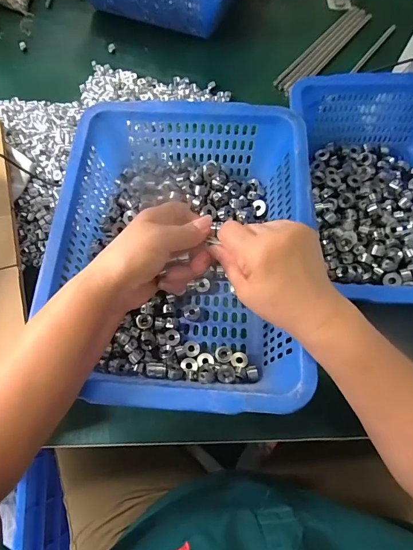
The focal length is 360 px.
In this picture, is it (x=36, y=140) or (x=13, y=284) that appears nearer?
(x=13, y=284)

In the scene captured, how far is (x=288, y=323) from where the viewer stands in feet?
1.004

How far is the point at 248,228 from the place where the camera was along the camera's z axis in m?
0.318

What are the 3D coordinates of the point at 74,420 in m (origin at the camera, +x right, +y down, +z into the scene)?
(-0.151, 0.167, 0.391)

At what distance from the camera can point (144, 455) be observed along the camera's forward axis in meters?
0.580

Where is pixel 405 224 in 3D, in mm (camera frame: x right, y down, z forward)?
(256, -64, 492)

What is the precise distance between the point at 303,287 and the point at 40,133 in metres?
0.462

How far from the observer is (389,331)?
1.876 ft

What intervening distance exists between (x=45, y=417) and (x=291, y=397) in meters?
0.207

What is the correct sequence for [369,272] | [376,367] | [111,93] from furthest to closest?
[111,93]
[369,272]
[376,367]

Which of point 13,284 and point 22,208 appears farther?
point 22,208

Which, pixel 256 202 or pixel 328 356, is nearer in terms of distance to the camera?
pixel 328 356

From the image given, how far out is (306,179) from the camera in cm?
41.1

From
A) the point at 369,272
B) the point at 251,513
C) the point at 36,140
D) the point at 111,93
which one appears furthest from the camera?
the point at 111,93

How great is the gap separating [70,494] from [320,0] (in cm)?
99.0

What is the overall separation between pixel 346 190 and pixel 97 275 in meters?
0.379

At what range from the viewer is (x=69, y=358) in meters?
0.277

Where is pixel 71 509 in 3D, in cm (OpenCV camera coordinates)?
(-20.0, 34.9, 49.9)

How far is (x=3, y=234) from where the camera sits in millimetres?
426

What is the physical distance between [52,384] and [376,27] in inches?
31.50

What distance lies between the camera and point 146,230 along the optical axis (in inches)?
12.10

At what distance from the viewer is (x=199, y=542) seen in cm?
22.2

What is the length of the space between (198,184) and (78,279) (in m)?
0.245
